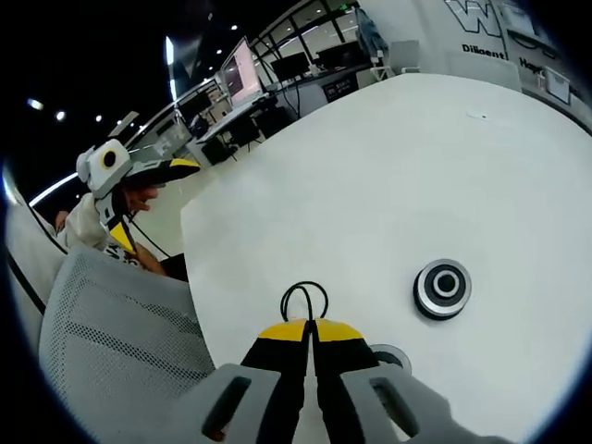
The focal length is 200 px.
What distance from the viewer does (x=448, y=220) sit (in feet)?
0.487

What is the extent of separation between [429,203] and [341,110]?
0.422 metres

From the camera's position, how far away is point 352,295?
14.6cm

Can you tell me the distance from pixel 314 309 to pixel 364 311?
1.61 inches

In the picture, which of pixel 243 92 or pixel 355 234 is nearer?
pixel 355 234

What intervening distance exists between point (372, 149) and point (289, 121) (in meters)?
2.406

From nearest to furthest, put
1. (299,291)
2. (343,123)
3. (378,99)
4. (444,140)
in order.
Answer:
(299,291) < (444,140) < (343,123) < (378,99)

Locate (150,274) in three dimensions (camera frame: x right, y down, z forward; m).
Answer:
(-0.213, 0.065, 0.200)

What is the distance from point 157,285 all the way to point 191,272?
6.1 centimetres

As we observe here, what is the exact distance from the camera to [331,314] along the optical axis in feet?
0.464

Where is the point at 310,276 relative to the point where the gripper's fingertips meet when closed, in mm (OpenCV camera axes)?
(0, -17, 48)

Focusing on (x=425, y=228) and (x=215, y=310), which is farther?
(x=215, y=310)

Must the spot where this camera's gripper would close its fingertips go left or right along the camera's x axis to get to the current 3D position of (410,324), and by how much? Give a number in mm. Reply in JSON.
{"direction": "right", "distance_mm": 70}

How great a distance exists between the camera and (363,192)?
218 mm

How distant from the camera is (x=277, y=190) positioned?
11.68 inches

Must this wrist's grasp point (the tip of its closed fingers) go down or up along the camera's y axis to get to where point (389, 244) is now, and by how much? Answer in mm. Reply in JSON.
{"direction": "up", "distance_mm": 46}

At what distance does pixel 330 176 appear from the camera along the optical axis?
0.266m

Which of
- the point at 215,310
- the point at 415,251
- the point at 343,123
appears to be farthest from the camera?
the point at 343,123

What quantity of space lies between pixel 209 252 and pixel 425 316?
275mm

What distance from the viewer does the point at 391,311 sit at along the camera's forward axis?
4.89 inches

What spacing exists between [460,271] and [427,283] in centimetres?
2.6

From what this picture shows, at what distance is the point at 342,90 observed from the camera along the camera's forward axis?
175.8 centimetres

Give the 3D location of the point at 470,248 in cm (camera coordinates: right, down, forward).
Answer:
(14.0, 1.8, 12.2)

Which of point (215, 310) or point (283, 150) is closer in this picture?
point (215, 310)

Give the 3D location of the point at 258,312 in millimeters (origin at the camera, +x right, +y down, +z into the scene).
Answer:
(-44, 80, 167)

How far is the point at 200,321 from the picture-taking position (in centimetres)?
18.4

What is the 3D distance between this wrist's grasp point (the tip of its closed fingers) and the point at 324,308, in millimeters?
25
